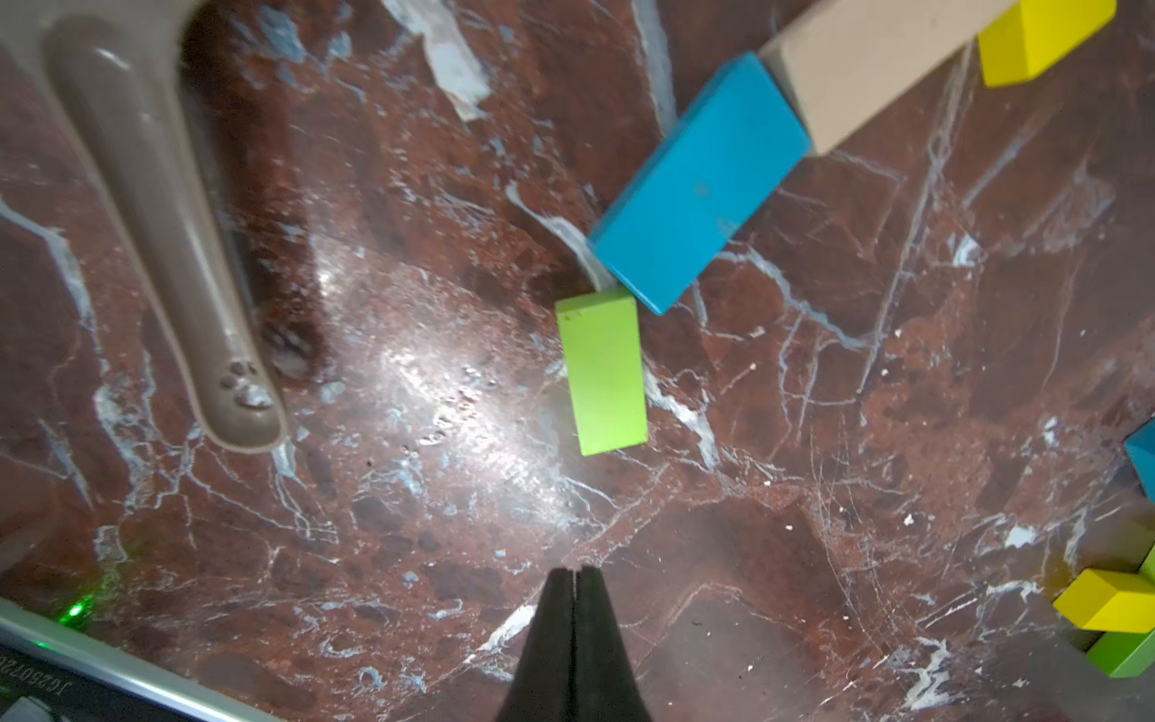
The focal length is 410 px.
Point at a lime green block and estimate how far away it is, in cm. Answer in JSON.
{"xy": [599, 317], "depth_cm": 12.1}
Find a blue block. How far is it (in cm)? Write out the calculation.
Position in the image: (736, 144)
Edge pixels: (661, 145), (746, 220)
Span in the image = sqrt((746 - 661)**2 + (220 - 145)**2) = 113 px
Real span ~ 3.1 cm
Distance from the camera = focal length * real span / span in the image = 410 * 3.1 / 113 = 11.2 cm
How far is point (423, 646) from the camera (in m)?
0.185
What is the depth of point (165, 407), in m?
0.127
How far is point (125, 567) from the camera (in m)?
0.148
